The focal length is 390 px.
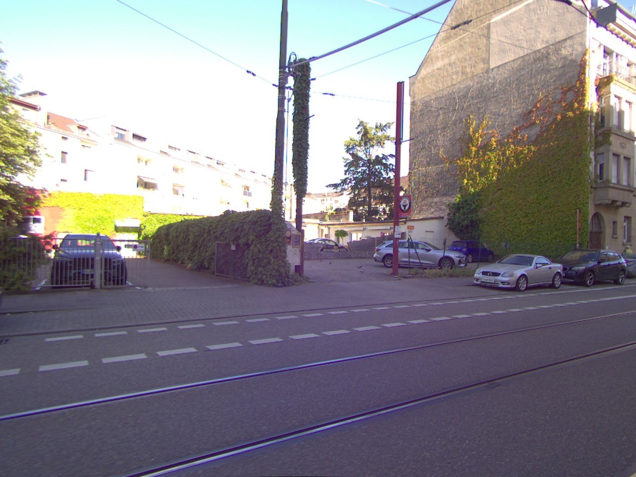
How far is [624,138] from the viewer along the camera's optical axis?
2694cm

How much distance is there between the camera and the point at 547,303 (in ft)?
35.5

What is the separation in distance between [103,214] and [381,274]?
26263 mm

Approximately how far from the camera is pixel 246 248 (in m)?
13.5

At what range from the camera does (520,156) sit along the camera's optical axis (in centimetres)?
2866

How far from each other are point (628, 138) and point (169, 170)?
5458 centimetres

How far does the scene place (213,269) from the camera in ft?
53.6

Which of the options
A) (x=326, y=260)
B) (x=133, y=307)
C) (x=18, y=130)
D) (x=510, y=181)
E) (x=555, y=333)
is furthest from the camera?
(x=510, y=181)

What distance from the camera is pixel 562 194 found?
26.3 meters

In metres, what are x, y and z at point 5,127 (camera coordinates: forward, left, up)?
(20.30, 16.87, 5.76)

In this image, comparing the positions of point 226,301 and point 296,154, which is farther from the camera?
point 296,154

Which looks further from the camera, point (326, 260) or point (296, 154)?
point (326, 260)

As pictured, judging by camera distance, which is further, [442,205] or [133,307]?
[442,205]

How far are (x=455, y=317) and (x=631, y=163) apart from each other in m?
29.8

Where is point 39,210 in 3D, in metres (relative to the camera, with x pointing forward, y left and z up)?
(29.81, 22.03, 2.13)

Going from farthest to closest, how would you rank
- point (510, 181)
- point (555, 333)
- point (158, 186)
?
point (158, 186)
point (510, 181)
point (555, 333)

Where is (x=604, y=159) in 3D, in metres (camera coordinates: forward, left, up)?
(25.55, -17.94, 4.77)

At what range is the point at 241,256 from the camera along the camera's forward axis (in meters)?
14.2

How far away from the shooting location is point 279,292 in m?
11.1

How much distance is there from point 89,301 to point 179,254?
12.6 meters

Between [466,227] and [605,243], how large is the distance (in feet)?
28.7

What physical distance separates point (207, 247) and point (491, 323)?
489 inches

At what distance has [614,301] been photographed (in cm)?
1126
